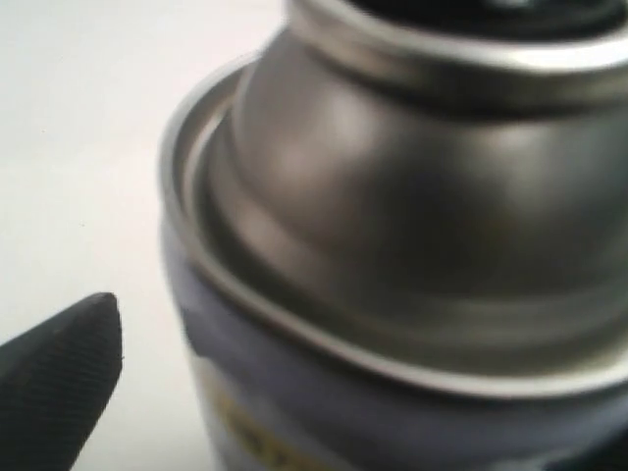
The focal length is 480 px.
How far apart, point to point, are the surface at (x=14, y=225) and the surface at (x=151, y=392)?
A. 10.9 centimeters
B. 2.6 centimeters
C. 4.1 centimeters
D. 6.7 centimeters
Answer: A
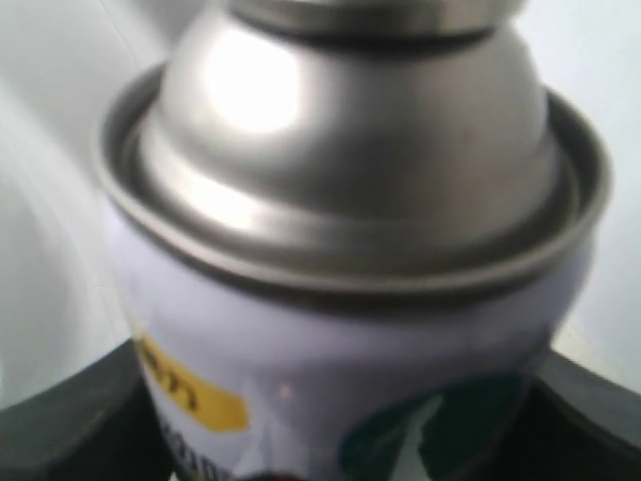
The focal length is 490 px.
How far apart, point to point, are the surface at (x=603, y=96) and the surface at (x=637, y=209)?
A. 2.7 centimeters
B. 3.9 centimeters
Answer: B
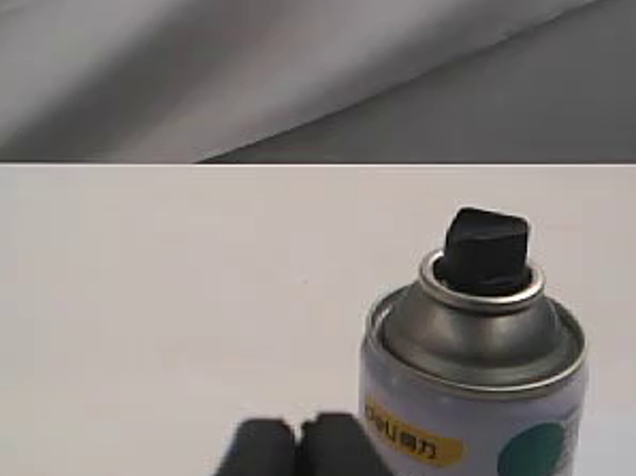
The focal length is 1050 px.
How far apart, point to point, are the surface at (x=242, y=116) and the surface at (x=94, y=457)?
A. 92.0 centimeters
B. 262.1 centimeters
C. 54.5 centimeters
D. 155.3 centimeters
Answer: C
